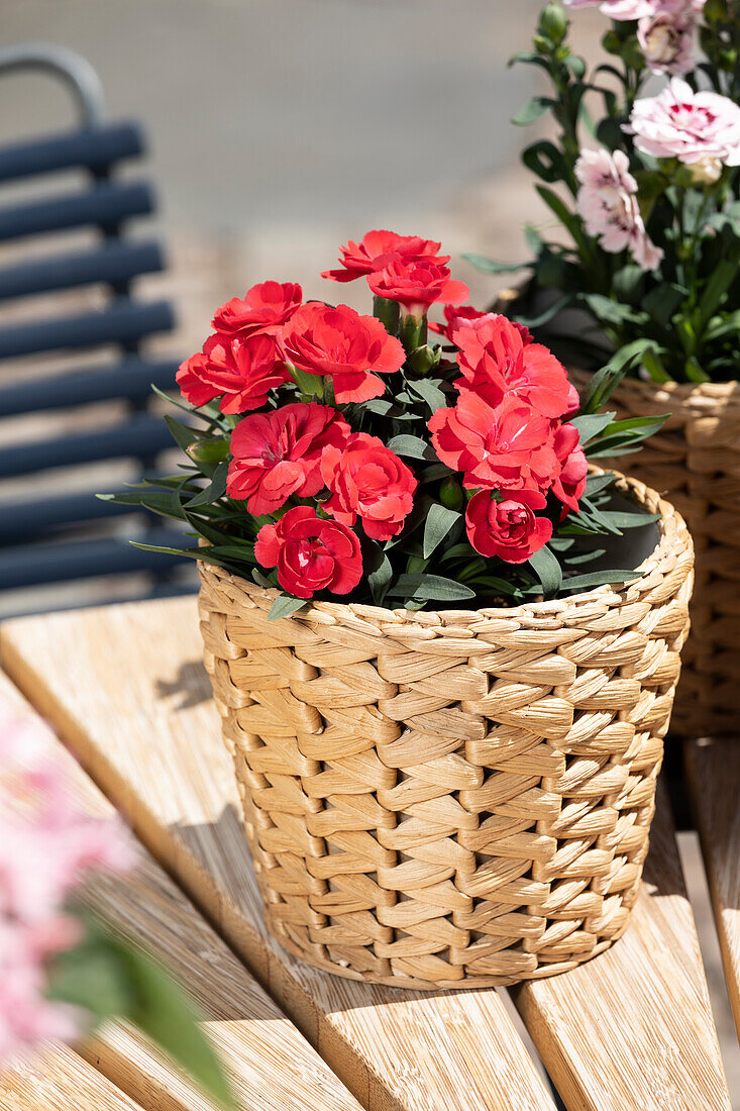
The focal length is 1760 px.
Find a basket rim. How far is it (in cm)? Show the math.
Position in the image: (505, 613)
Edges: (201, 580), (692, 550)
Span in the image = √((692 − 201)² + (580 − 550)²) = 492 px
Real span ≈ 15.9 cm
Depth = focal length × real span / span in the image = 1760 × 15.9 / 492 = 56.9 cm
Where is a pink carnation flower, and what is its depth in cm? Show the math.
Position in the image: (614, 206)
Edges: (587, 150), (643, 269)
Span in the image = √((643 − 587)² + (269 − 150)²) = 132 px
Real span ≈ 5.3 cm
Depth = focal length × real span / span in the image = 1760 × 5.3 / 132 = 70.7 cm
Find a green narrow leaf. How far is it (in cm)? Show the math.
Position in the image: (430, 588)
Edges: (390, 587), (474, 592)
Span in the image = √((474 − 390)² + (592 − 587)²) = 84 px
Real span ≈ 2.8 cm
Depth = focal length × real span / span in the image = 1760 × 2.8 / 84 = 58.7 cm
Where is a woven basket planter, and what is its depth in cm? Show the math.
Position in the image: (449, 769)
Edges: (249, 822), (666, 711)
Span in the image = √((666 − 249)² + (822 − 711)²) = 432 px
Real span ≈ 14.6 cm
Depth = focal length × real span / span in the image = 1760 × 14.6 / 432 = 59.5 cm
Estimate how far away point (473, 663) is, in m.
0.560
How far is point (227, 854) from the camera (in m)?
0.707
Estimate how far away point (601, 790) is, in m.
0.601
